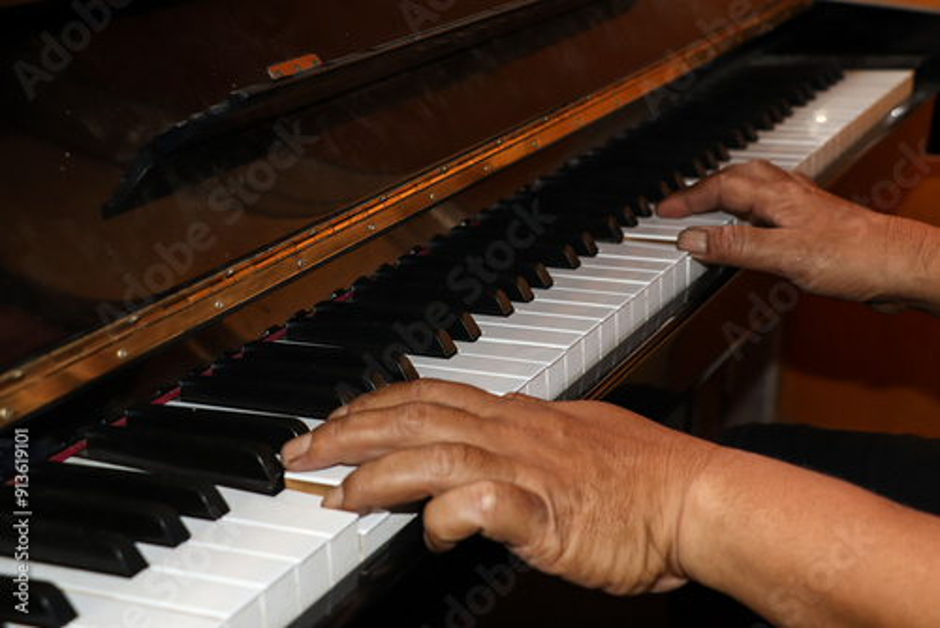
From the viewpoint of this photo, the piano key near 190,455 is 68.5 centimetres away.
